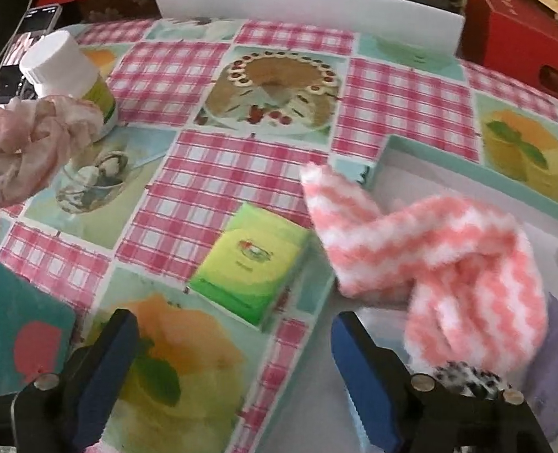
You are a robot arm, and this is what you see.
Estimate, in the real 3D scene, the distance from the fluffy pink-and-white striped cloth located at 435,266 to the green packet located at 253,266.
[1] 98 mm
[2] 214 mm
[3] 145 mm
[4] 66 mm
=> 1
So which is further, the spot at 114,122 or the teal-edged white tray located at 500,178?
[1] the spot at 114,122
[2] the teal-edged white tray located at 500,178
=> 1
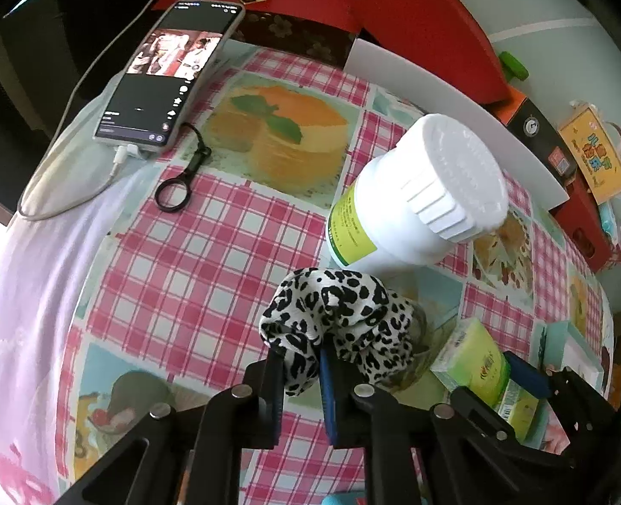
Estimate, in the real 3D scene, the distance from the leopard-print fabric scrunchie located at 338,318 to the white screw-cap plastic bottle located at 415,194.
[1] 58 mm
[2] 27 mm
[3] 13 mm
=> 1
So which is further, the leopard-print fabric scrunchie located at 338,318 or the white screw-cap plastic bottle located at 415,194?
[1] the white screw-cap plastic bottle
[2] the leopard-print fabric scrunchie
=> 2
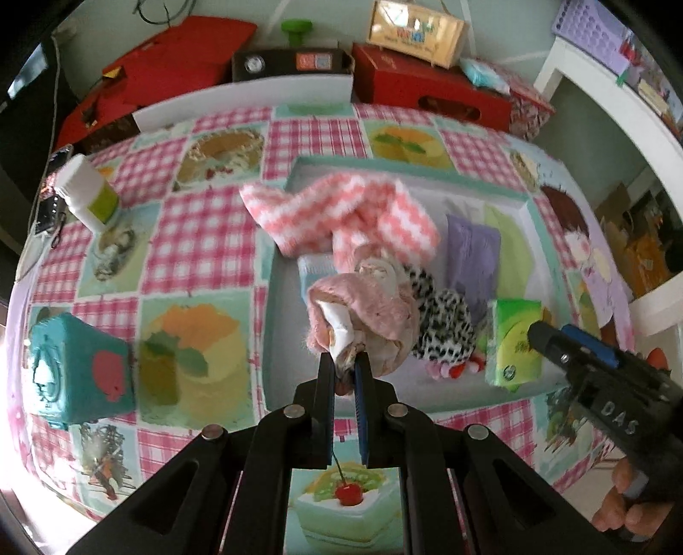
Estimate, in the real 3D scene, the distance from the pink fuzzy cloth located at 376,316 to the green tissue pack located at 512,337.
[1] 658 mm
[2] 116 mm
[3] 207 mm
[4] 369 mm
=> 2
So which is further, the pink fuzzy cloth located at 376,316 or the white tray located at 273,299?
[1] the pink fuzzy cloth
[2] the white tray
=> 2
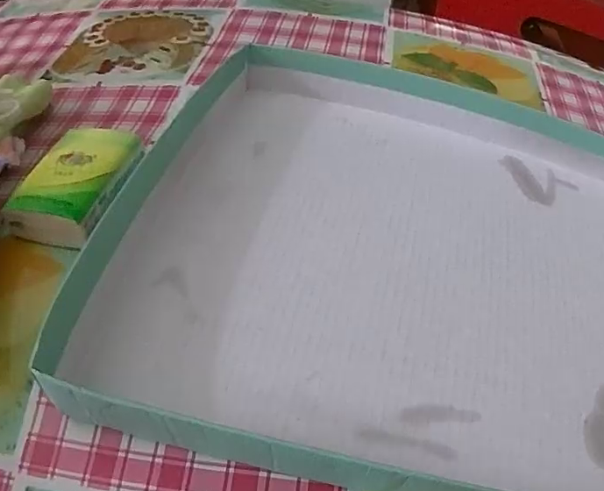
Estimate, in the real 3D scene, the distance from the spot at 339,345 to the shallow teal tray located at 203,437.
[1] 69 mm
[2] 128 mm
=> 1
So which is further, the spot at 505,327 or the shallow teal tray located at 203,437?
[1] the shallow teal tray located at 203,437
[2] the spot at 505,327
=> 2
